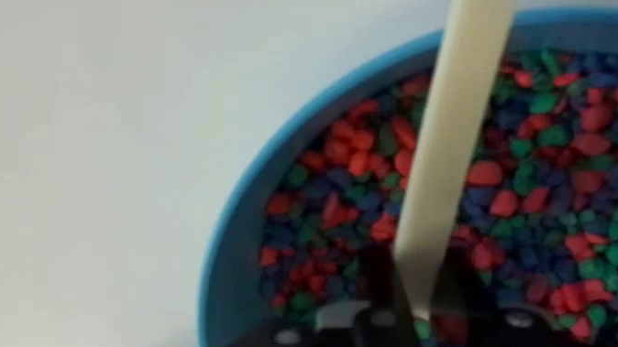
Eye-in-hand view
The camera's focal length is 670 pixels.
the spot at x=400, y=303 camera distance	5 inches
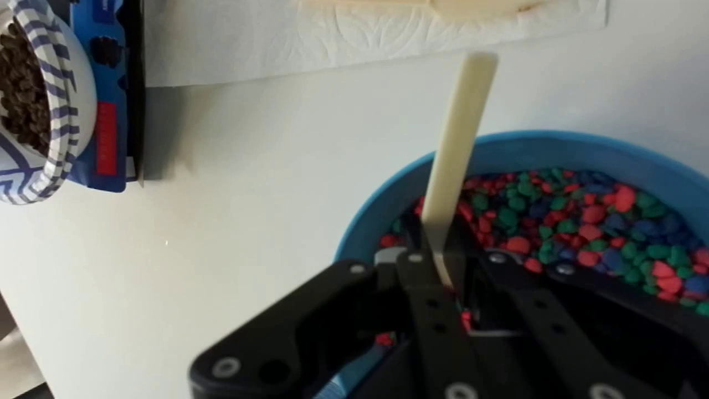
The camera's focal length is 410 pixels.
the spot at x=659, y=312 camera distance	4 inches
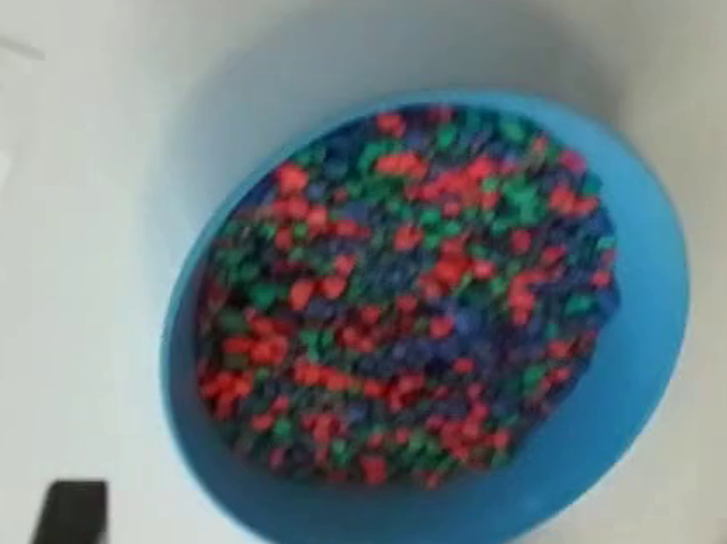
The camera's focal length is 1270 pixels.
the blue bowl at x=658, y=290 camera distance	17 inches
